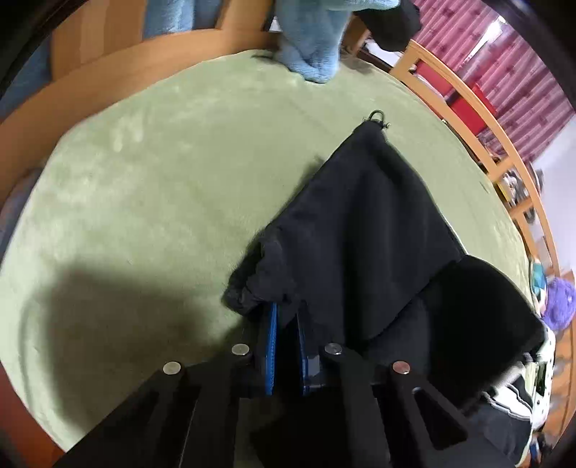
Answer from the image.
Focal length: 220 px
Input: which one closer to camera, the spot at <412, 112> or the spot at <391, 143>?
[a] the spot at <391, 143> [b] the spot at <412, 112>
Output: [a] the spot at <391, 143>
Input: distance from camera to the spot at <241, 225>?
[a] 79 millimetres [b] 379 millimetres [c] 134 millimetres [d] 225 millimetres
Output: [c] 134 millimetres
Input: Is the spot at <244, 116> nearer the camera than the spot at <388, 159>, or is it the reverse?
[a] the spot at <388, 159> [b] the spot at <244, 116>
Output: [a] the spot at <388, 159>
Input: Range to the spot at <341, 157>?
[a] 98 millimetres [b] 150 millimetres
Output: [b] 150 millimetres
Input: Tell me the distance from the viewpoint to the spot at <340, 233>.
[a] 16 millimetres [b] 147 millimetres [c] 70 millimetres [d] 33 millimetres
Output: [b] 147 millimetres
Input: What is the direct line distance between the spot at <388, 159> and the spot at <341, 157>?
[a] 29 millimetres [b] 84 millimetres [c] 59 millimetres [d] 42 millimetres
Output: [d] 42 millimetres
